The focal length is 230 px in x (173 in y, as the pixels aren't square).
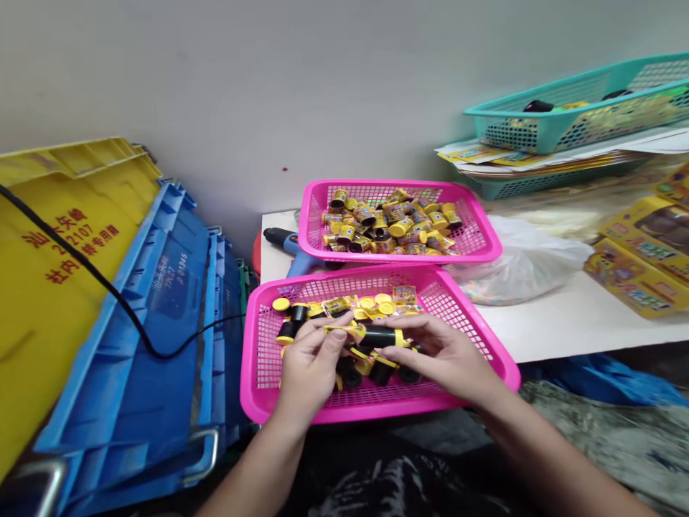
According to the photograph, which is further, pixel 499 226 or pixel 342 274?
pixel 499 226

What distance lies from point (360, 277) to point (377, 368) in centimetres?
19.7

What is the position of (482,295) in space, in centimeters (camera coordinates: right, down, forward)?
(25.1, 9.0, 45.3)

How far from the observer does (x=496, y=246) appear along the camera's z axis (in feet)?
1.415

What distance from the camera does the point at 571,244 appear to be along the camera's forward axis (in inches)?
16.21

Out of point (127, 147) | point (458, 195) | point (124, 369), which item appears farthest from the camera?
point (458, 195)

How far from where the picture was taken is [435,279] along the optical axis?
1.424 ft

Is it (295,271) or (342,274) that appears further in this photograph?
(295,271)

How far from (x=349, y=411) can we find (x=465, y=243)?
0.428 meters

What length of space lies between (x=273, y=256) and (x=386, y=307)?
1.127ft

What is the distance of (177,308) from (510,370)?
0.533 meters

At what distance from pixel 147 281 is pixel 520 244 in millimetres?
615

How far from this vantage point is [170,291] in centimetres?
38.9

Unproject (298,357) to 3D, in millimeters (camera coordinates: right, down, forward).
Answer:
(-46, 131, 222)

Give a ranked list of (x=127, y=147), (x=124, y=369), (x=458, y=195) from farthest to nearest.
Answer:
(x=458, y=195) → (x=127, y=147) → (x=124, y=369)

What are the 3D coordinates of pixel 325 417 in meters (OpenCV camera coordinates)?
(-0.024, 0.262, 0.280)

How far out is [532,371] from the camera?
554 millimetres

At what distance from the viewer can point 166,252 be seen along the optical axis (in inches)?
16.37

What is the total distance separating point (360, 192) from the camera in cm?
52.5

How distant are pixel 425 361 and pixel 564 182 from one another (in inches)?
23.46

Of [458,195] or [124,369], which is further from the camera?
[458,195]

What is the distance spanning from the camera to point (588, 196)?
0.488m

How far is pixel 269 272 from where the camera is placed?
0.589m
